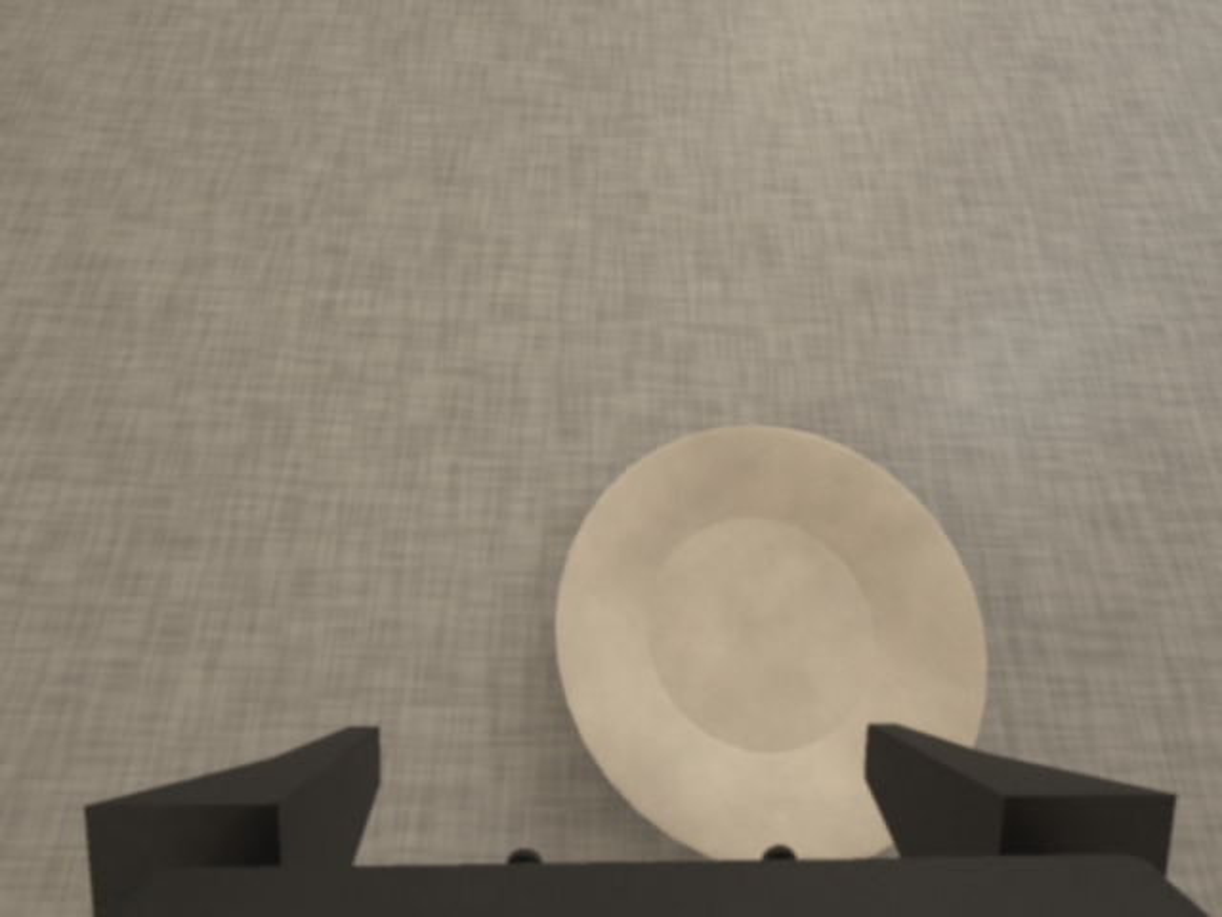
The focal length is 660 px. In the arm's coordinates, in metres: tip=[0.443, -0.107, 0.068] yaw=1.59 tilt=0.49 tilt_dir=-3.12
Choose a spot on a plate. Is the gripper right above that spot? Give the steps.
Plate: at (762, 639)
Spot straight below the gripper: (608, 734)
Gap right in the picture ≈ 0.063 m
Gap up in the picture ≈ 0.035 m
Picture right, in the arm's axes = (cos(yaw), sin(yaw)) = (cos(1.59), sin(1.59)) = (-0.019, 1.000)
Picture up, in the arm's axes = (-sin(yaw), cos(yaw)) = (-1.000, -0.019)
Move = gap right × picture right + gap up × picture up = 0.063 × (-0.019, 1.000) + 0.035 × (-1.000, -0.019) = (-0.036, 0.062) m
Target = tip + move = (0.443, -0.107) + (-0.036, 0.062) = (0.407, -0.045) m
Distance to move = √((-0.036)² + 0.062²) = 0.072 m
Lined up (within 0.02 m)? 0.072 ≥ 0.02, so no
